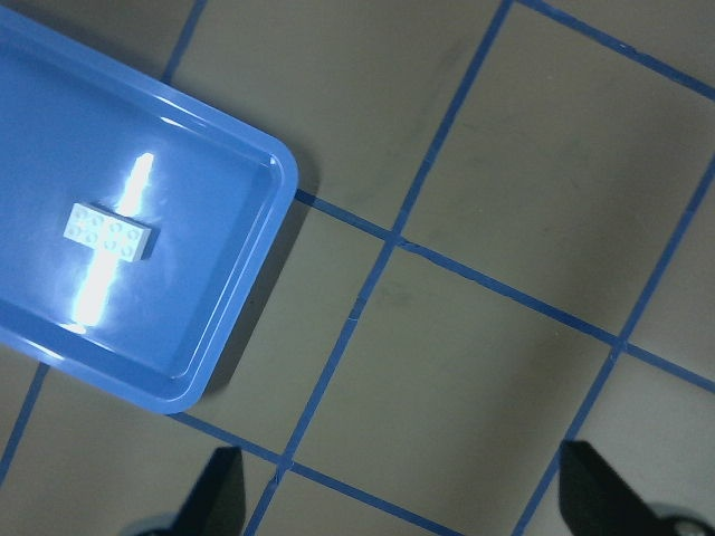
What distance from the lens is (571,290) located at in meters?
0.483

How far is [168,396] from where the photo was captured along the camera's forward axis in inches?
18.24

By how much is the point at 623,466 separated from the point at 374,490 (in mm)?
243

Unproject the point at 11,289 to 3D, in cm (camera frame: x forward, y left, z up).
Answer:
(48.2, 32.4, -2.0)

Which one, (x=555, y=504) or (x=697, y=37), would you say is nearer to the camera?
(x=697, y=37)

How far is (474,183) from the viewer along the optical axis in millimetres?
472

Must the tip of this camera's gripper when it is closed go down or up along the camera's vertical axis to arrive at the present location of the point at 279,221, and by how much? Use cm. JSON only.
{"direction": "up", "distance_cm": 9.8}

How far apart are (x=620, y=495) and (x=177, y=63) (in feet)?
1.553

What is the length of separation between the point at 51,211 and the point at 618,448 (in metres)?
0.578

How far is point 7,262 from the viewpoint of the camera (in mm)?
480

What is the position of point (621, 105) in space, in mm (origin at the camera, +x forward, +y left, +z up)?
(465, -235, 146)

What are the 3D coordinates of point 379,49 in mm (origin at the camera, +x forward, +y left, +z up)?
(460, -17, 194)

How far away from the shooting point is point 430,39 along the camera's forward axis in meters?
0.459

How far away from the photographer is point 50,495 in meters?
0.504

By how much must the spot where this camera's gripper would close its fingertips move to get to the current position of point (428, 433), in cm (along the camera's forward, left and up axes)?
(33.8, -5.4, -10.1)

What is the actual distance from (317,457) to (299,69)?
0.361m

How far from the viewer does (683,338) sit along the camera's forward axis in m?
0.488

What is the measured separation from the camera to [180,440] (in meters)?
0.498

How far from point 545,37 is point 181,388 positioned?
0.452 m

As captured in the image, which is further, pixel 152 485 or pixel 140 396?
pixel 152 485

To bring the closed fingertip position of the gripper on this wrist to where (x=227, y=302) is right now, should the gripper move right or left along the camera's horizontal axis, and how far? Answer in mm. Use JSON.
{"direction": "left", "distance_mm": 128}

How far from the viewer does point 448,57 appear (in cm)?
46.1

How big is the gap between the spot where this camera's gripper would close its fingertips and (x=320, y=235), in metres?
0.333

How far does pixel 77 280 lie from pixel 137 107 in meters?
0.169

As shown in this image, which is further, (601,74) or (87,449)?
(87,449)
